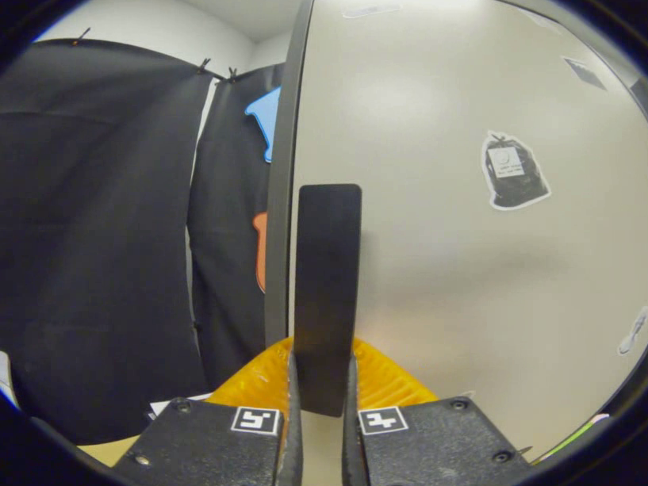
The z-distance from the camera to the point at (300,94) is 16.3 centimeters.
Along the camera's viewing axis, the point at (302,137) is 16.2 centimeters out.
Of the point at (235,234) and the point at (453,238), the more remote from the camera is the point at (235,234).
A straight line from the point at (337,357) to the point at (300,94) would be 20.0 centimeters long.
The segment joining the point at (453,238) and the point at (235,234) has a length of 53.6 centimeters.
